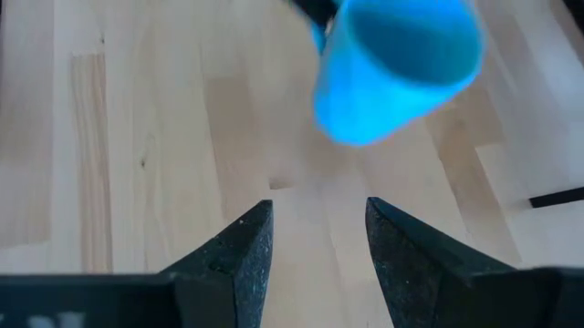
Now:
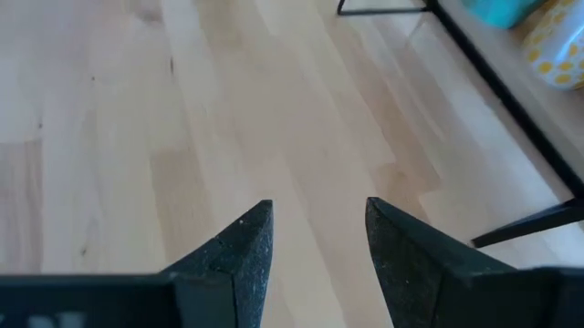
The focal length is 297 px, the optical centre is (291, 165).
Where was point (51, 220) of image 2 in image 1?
[115, 130]
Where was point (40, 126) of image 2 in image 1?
[103, 41]
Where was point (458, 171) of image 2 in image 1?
[526, 126]
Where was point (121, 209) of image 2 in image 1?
[177, 127]
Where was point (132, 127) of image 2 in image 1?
[188, 48]
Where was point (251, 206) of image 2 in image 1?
[300, 138]
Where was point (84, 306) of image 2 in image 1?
on the gripper
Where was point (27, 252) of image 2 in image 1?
[96, 157]
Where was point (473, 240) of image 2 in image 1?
[531, 200]
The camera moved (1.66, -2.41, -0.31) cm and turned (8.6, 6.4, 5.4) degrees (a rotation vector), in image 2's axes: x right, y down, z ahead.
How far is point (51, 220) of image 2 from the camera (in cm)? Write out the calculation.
Same point in image 1: (115, 130)
Lens distortion: small
Corrected for the turn = (115, 130) rotated by (-8.6, -6.4, -5.4) degrees = (67, 193)
Parallax in y = 193 − 220 = -27 px
Pixels from centre = 193 − 165 = 28 px
Depth = (focal length × move down − pixels from centre × move ahead) ÷ parallax = (297 × (-2.41) − 28 × (-0.31)) ÷ (-27) = (-715.77 − (-8.68)) ÷ (-27) = -707.09 ÷ (-27) = 26.2 cm
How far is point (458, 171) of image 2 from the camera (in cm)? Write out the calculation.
Same point in image 1: (526, 126)
Lens distortion: small
Corrected for the turn = (526, 126) rotated by (-8.6, -6.4, -5.4) degrees = (472, 153)
Parallax in y = 153 − 171 = -18 px
Pixels from centre = 153 − 165 = -12 px
Depth = (focal length × move down − pixels from centre × move ahead) ÷ parallax = (297 × (-2.41) − (-12) × (-0.31)) ÷ (-18) = (-715.77 − 3.72) ÷ (-18) = -719.49 ÷ (-18) = 40.0 cm
